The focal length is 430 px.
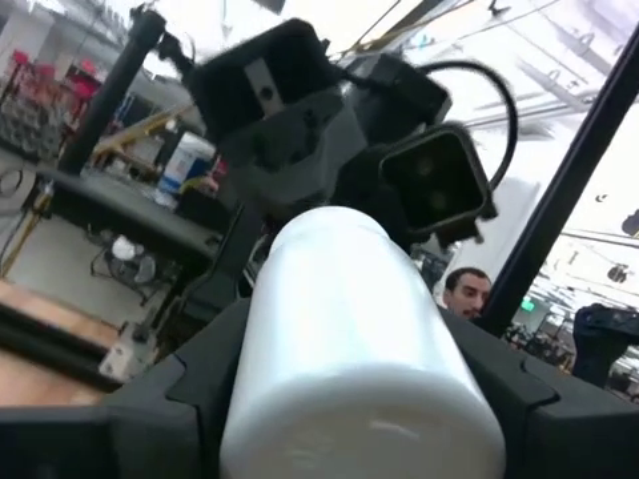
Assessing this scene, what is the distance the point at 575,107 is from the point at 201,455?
415.9 centimetres

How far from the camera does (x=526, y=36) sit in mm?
3326

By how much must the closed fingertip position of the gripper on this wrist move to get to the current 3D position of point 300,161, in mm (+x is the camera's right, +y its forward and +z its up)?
(-13, 80, 54)

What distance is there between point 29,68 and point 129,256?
7.308 feet

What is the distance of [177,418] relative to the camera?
0.174ft

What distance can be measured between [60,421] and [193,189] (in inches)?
45.24

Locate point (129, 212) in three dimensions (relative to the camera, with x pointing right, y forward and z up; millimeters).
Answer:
(-367, 811, 53)

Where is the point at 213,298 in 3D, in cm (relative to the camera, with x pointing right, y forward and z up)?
(-13.1, 52.3, -7.3)

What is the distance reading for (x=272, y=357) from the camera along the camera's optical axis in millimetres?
65

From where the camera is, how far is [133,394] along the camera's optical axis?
2.33 inches

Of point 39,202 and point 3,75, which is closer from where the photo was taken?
point 39,202

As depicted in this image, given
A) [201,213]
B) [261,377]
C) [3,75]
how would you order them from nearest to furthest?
[261,377]
[201,213]
[3,75]

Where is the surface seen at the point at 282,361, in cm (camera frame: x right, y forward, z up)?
(-0.5, 6.3, -1.8)

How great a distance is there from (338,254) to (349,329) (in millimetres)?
27

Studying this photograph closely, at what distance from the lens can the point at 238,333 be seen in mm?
84

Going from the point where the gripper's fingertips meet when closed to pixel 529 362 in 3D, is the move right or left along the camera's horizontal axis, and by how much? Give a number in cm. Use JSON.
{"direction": "right", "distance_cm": 3.0}

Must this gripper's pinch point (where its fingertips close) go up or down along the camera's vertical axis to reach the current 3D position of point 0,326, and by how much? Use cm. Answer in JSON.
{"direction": "down", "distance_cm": 8.1}

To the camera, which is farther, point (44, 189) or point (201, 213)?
point (201, 213)

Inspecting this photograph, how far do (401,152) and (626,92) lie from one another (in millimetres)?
534

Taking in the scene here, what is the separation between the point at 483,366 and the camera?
0.073 m

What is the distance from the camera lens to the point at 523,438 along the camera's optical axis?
6.3 centimetres

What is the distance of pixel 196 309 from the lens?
1.676 feet

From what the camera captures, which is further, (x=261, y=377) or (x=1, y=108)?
(x=1, y=108)

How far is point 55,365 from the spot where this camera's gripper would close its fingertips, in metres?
0.501

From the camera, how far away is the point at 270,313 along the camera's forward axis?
0.259 feet

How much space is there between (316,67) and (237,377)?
154 mm

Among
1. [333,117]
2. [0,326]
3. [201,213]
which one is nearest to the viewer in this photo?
[333,117]
